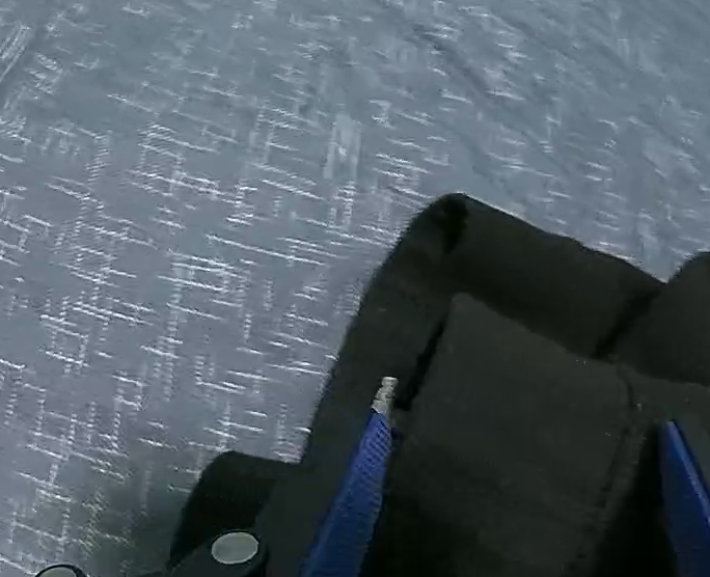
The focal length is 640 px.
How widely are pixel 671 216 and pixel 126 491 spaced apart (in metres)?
0.244

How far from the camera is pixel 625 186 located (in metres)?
0.260

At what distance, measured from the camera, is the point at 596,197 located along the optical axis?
252mm

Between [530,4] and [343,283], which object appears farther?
[530,4]

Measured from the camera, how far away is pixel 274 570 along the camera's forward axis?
7.6 cm

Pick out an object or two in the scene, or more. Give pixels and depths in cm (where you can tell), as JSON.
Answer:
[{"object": "black garment", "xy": [572, 482]}, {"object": "bed", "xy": [103, 15], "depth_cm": 22.4}]

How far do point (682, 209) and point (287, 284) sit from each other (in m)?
0.185

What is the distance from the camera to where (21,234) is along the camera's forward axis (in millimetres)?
183

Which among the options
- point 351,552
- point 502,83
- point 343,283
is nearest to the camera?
point 351,552

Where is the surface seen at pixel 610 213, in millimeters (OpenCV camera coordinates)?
(106, -31, 251)

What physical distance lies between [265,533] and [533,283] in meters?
0.138

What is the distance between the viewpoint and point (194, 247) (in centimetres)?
19.8

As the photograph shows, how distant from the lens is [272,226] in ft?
0.683

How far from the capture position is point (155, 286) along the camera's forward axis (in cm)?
19.0

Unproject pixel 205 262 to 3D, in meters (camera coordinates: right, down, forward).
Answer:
(-0.047, -0.008, 0.197)

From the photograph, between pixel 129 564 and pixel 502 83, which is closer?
pixel 129 564

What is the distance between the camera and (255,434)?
0.597 feet

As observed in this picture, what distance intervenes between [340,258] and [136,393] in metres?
0.079
